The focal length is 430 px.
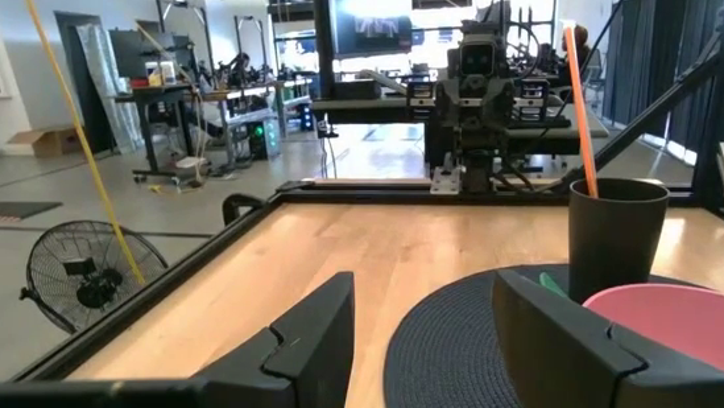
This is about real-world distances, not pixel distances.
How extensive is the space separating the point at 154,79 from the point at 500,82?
14.226 ft

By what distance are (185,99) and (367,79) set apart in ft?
12.205

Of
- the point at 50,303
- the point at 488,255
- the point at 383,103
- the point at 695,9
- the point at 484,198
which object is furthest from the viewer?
the point at 695,9

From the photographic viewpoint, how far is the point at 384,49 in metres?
1.379

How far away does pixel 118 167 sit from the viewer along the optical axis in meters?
5.267

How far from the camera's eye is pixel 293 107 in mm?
5749

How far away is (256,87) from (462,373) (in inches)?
208.53

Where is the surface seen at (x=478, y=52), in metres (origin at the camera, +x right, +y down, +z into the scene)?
(0.157, -0.204, 0.570)

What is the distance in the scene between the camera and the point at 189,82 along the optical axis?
14.277 feet

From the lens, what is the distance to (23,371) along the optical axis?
0.358m

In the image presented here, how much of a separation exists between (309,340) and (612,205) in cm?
33.3

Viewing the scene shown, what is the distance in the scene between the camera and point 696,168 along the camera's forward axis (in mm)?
659

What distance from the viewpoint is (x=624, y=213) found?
0.327m

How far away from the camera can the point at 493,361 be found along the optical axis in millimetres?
355

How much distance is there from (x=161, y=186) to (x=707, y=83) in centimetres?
457.3

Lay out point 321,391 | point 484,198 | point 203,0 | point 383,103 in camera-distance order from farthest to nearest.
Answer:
point 203,0 > point 383,103 > point 484,198 > point 321,391

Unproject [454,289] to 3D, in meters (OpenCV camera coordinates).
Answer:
(0.104, 0.096, 0.472)

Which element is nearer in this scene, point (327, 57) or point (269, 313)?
point (269, 313)

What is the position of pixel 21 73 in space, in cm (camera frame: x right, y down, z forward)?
(-416.9, -160.1, 540.2)

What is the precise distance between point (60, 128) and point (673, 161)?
6.958m

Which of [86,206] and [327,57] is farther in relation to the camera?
[86,206]

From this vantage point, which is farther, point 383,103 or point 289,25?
point 289,25

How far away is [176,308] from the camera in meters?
0.476
